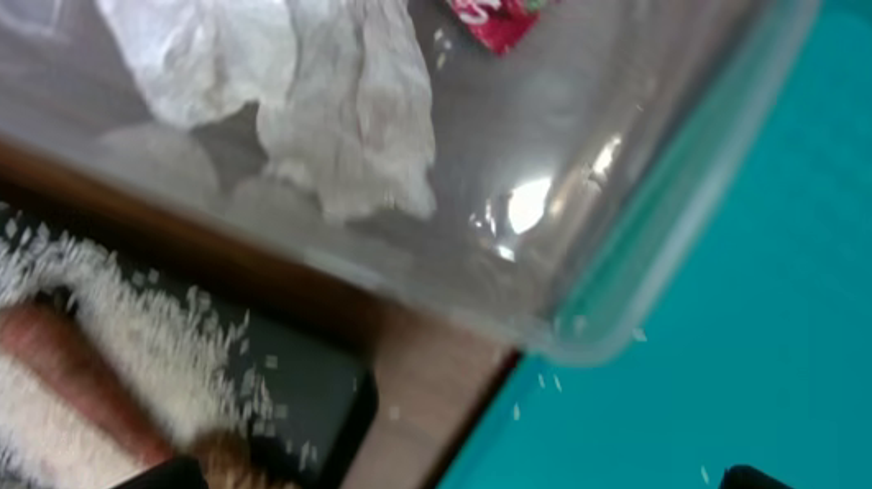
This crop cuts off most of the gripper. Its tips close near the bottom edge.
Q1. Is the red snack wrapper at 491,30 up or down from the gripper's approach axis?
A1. up

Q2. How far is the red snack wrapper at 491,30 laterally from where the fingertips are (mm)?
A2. 12 millimeters to the right

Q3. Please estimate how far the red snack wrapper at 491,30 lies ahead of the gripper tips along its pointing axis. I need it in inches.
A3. 7.0 inches

